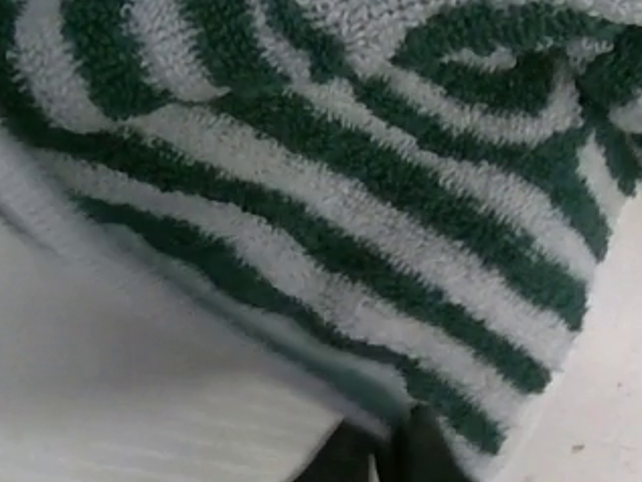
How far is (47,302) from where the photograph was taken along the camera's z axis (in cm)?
14.5

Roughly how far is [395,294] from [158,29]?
0.062 metres

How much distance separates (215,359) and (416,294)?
4.2cm

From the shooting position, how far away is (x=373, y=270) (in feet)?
0.468

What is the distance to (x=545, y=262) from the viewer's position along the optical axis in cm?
14.6

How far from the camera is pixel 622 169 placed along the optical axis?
0.147 m

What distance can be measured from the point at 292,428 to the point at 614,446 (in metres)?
0.089

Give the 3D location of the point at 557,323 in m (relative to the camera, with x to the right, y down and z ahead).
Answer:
(0.047, 0.016, 0.153)

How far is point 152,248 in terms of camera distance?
138 mm

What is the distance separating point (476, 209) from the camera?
14.0cm

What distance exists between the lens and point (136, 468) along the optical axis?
0.535ft

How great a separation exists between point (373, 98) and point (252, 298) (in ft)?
0.136

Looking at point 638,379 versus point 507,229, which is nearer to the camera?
point 507,229

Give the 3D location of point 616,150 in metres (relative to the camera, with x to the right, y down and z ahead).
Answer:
(0.056, -0.017, 0.144)

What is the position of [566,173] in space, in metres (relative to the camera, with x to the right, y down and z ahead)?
(0.045, -0.012, 0.141)

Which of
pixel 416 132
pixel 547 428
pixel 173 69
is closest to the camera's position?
pixel 173 69

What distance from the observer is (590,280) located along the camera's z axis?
0.154m

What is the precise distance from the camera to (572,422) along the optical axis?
0.624 feet

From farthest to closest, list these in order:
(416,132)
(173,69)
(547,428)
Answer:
1. (547,428)
2. (416,132)
3. (173,69)

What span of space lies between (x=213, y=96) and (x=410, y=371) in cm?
6.4

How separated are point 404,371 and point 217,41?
2.81 inches

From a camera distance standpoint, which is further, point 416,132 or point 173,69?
point 416,132

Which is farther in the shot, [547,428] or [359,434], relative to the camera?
[547,428]
